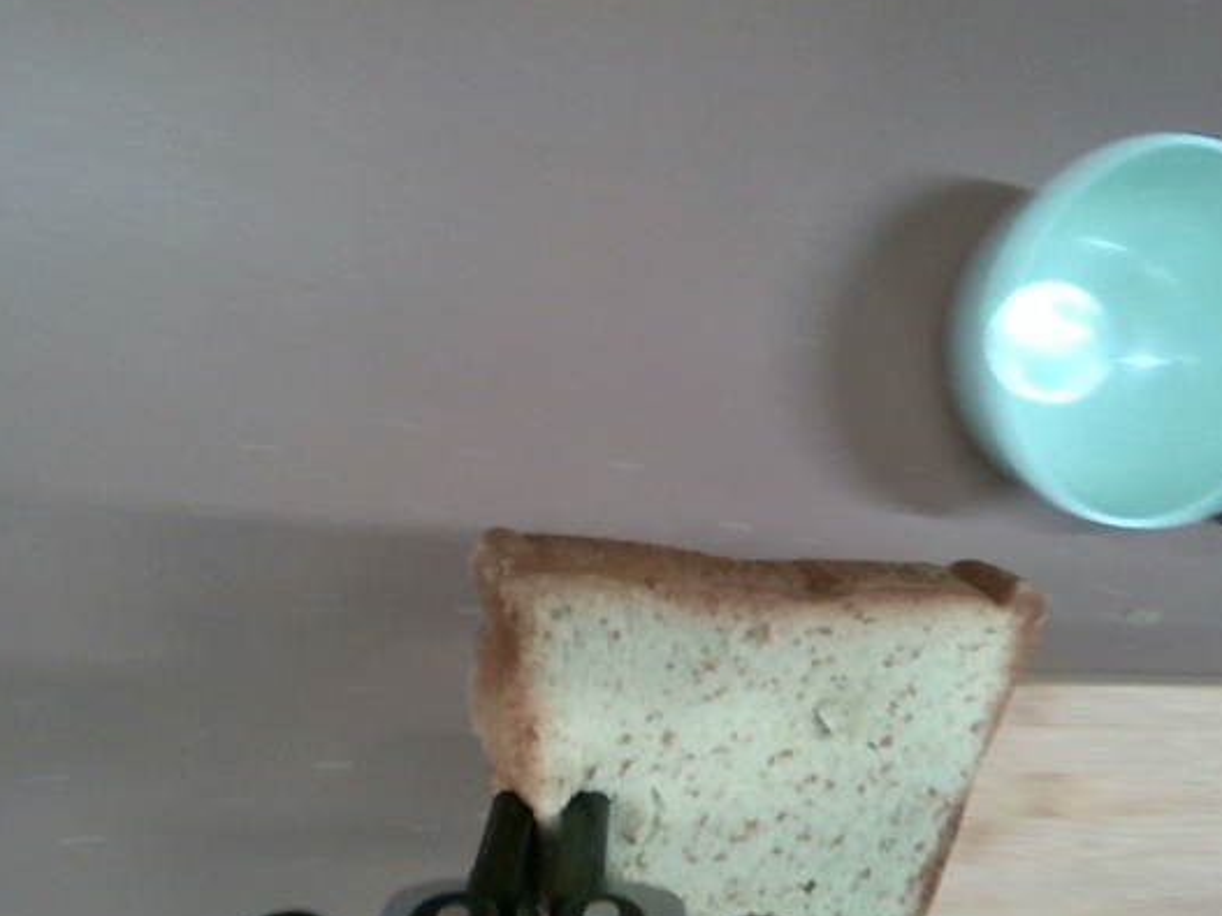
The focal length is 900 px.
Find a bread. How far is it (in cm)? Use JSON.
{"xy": [780, 722], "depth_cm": 15.9}
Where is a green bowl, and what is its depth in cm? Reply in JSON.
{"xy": [1146, 316], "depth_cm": 31.1}
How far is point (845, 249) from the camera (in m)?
0.306
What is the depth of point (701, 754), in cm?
15.7
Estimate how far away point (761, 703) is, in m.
0.157
